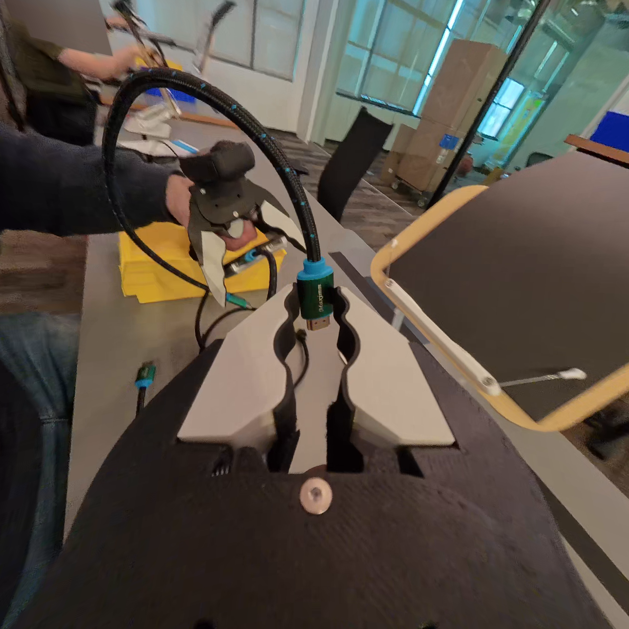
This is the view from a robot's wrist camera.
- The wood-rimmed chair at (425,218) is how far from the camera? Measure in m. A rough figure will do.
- 0.46 m
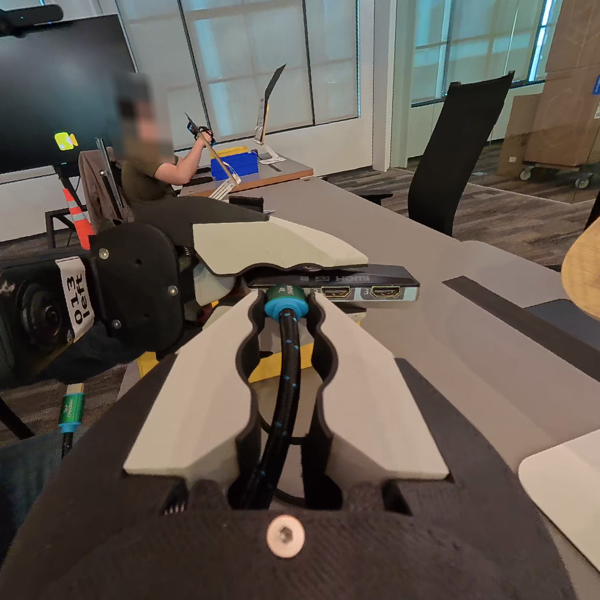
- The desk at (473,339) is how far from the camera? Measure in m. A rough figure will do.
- 0.45 m
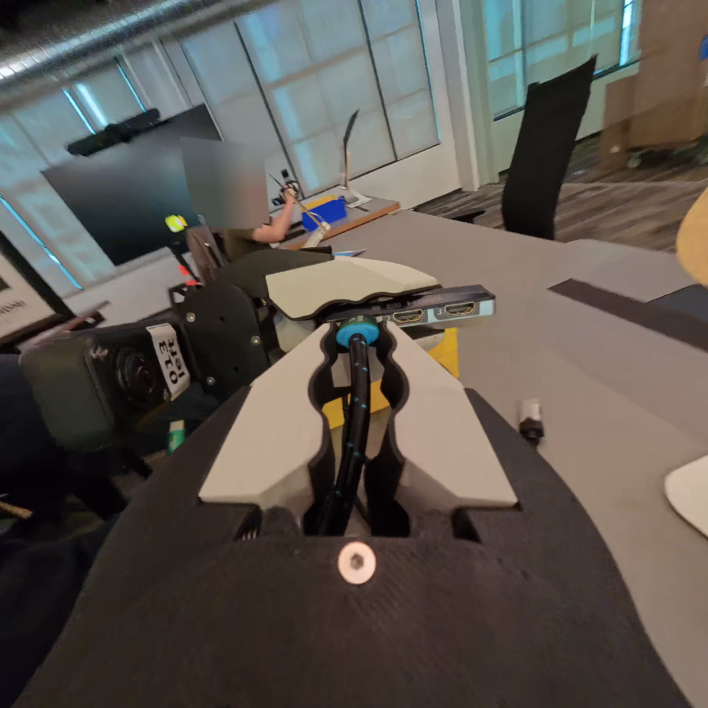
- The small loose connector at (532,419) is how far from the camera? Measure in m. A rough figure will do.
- 0.31 m
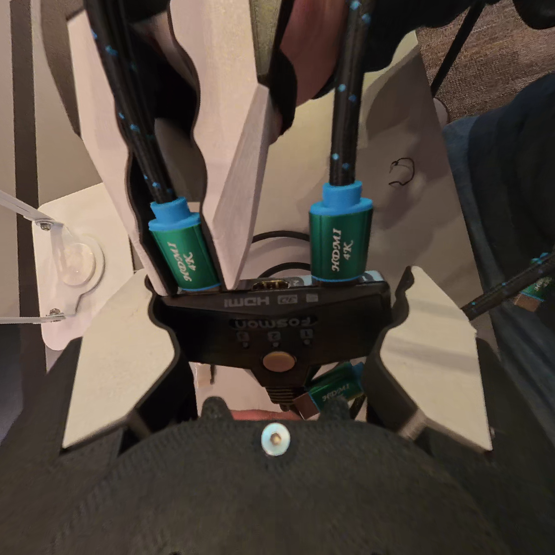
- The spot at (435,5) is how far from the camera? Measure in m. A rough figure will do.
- 0.17 m
